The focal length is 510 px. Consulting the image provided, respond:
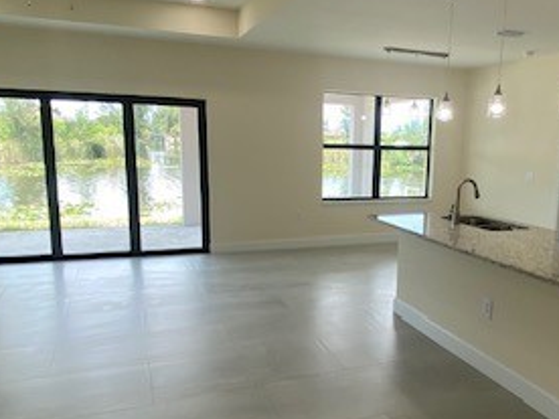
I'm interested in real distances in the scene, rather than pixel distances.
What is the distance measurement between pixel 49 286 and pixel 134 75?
8.67 feet

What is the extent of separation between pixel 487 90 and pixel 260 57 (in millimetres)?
3316

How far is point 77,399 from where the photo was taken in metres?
3.18

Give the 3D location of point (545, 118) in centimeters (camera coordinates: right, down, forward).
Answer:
(335, -113, 599)

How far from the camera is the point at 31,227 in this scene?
696 cm

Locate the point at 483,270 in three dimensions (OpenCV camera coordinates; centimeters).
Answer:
(142, 42, 332)

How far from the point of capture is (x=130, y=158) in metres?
6.83

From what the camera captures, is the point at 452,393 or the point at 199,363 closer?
the point at 452,393

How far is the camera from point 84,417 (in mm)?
2968

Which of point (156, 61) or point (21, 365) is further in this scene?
point (156, 61)

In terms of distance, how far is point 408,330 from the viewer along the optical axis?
4.10 metres

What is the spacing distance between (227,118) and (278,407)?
15.3 ft

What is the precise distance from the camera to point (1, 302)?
5141 mm

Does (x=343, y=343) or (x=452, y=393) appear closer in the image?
(x=452, y=393)

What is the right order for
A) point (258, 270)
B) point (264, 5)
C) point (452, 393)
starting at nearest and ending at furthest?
point (452, 393)
point (264, 5)
point (258, 270)

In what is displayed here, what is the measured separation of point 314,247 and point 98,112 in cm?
324

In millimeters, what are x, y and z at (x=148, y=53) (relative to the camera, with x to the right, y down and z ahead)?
(-1466, -1843, 6610)

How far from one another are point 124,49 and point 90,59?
0.40m

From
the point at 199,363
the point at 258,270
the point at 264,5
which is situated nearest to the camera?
the point at 199,363

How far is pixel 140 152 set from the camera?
6.89 meters

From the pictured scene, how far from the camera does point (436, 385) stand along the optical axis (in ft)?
10.3

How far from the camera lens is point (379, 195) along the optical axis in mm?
7803

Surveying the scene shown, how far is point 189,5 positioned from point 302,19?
167 centimetres
